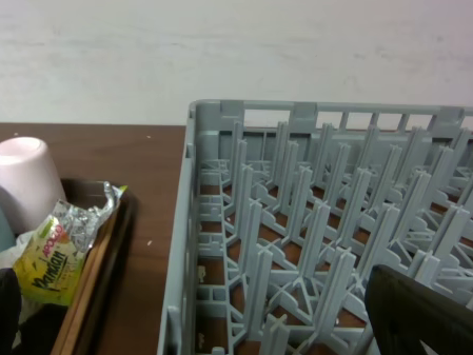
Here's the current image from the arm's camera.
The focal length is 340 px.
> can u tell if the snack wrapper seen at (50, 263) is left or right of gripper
left
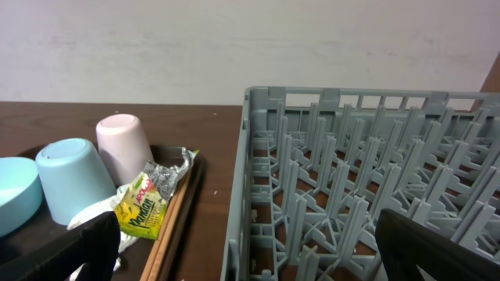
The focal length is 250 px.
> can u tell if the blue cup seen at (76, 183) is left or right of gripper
left
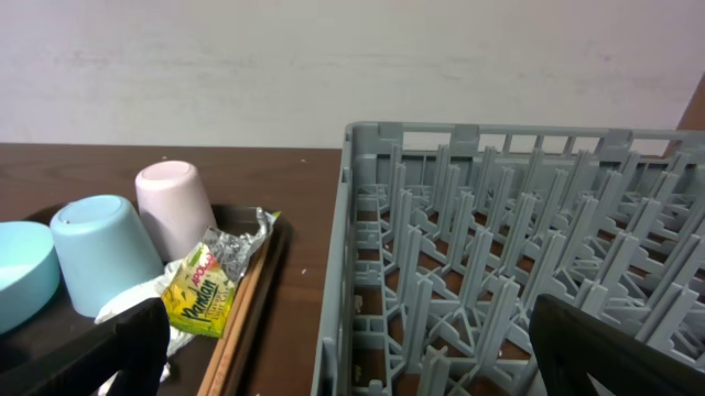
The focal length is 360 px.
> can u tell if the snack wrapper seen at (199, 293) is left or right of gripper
left
